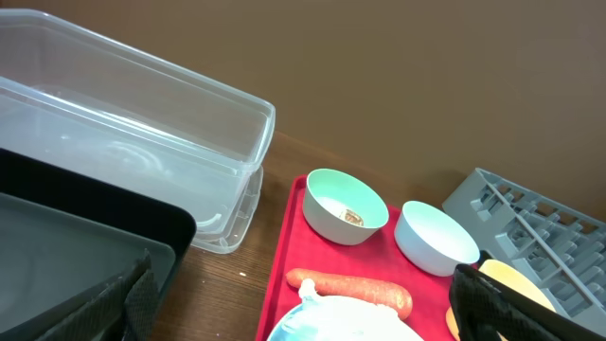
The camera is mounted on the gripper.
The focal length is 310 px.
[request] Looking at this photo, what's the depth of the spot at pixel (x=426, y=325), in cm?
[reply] 33.5
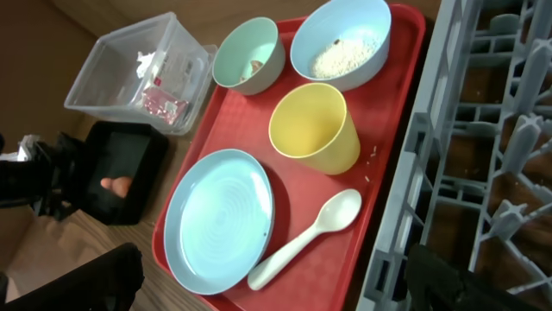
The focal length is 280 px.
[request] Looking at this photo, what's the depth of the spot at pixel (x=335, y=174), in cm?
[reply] 30.2
